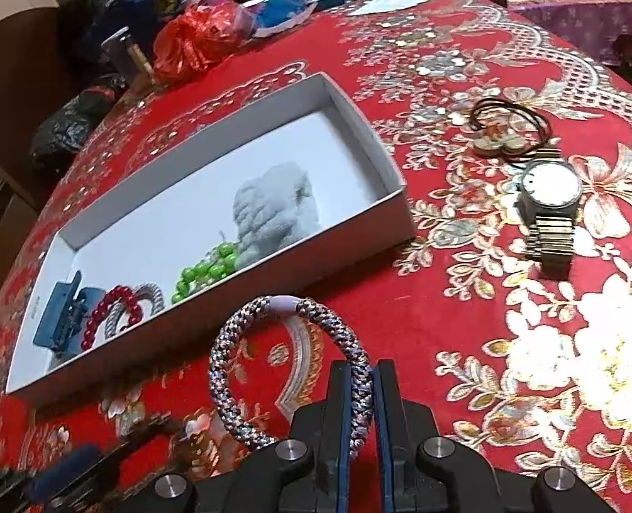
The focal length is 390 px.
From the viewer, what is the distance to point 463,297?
6.71 inches

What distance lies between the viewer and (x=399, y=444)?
77mm

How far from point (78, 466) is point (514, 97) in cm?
38.6

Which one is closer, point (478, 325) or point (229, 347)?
point (229, 347)

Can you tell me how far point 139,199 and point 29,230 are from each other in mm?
804

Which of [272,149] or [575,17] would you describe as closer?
[272,149]

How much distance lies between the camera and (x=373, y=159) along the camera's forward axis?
0.251 m

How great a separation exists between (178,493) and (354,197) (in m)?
0.207

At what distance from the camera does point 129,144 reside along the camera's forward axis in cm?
56.7

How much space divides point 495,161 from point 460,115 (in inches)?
2.49

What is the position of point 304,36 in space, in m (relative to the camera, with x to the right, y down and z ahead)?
(-0.026, -0.368, 0.577)

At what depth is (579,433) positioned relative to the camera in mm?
110

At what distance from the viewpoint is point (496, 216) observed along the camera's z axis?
19.1 cm

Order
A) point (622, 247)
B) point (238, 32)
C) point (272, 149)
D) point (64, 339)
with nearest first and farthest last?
point (622, 247), point (64, 339), point (272, 149), point (238, 32)

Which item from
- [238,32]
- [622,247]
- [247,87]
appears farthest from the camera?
[238,32]

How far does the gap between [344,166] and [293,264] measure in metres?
0.107

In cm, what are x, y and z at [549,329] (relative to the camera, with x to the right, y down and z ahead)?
(9.9, 3.1, 14.2)

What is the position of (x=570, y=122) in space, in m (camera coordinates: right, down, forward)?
(0.173, -0.096, 0.215)

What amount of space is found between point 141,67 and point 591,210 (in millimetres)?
927

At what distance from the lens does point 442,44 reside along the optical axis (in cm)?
36.5

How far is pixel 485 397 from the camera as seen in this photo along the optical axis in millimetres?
137

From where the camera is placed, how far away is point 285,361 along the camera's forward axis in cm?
18.8

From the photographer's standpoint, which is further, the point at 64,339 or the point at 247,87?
the point at 247,87
